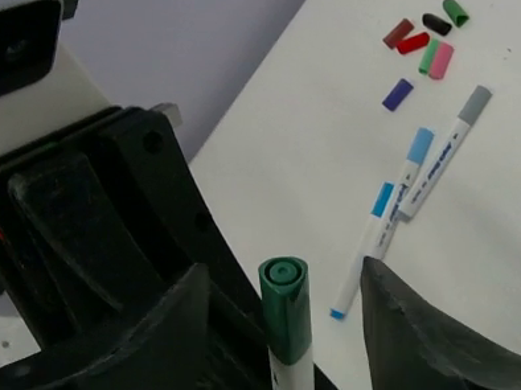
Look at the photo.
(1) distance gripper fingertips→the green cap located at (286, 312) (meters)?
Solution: 0.012
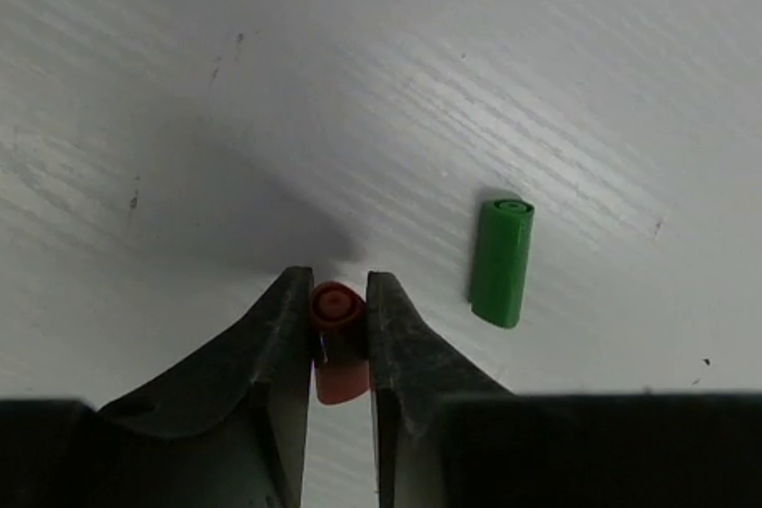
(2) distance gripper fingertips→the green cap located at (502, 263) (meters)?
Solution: 0.040
